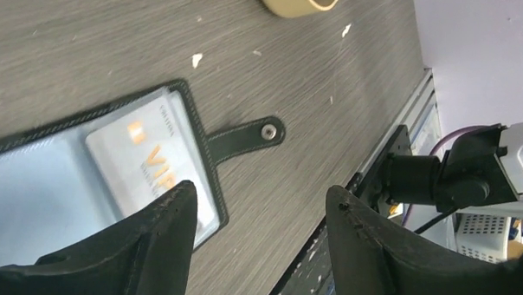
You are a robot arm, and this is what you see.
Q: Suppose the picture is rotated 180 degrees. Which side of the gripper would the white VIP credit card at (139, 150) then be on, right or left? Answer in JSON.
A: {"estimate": "right"}
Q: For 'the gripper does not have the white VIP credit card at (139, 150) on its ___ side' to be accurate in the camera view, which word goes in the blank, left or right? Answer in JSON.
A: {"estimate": "right"}
